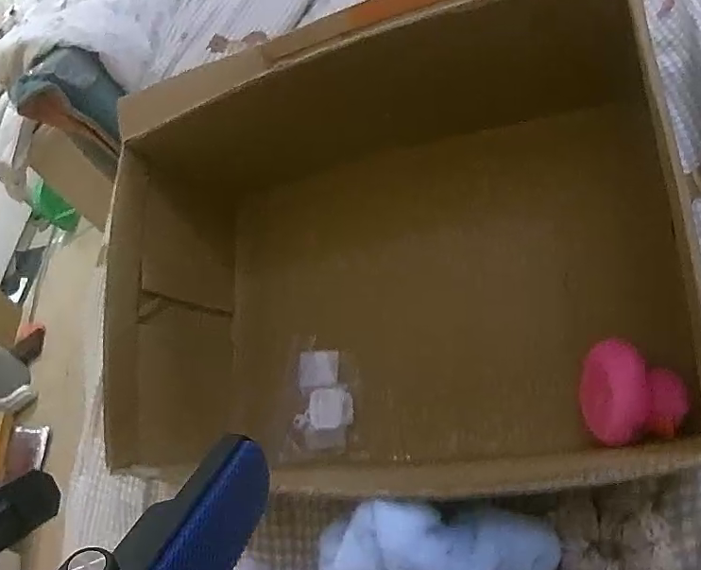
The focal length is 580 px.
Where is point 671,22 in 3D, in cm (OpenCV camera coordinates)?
(21.9, -19.3, 33.9)

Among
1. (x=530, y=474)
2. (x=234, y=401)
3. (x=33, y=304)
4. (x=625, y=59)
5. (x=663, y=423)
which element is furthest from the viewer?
(x=33, y=304)

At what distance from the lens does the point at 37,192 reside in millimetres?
2312

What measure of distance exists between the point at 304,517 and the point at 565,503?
0.14 m

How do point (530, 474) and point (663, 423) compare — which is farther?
point (663, 423)

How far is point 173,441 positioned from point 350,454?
0.340 feet

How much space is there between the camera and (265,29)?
0.67m

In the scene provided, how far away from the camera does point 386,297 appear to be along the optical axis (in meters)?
0.32

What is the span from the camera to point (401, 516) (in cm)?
18.9

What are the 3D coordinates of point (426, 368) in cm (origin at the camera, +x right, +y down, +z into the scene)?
(3.9, 4.3, 29.8)

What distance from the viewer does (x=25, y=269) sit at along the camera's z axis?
2368 mm

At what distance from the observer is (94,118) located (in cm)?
63.1

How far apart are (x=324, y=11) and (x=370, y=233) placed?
479 millimetres

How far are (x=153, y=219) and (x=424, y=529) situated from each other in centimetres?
24.0

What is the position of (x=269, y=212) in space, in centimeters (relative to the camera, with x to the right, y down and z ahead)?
(-5.5, -4.7, 38.4)

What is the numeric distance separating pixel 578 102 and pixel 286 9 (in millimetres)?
534

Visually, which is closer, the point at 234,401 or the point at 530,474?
the point at 530,474

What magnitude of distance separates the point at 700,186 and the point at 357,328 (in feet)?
0.68

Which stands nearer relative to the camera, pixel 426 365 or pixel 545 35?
pixel 545 35

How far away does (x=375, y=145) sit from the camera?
330 millimetres

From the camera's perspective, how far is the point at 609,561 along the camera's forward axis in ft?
0.61

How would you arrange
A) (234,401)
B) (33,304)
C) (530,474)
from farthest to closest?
(33,304) → (234,401) → (530,474)

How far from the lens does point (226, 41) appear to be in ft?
2.16
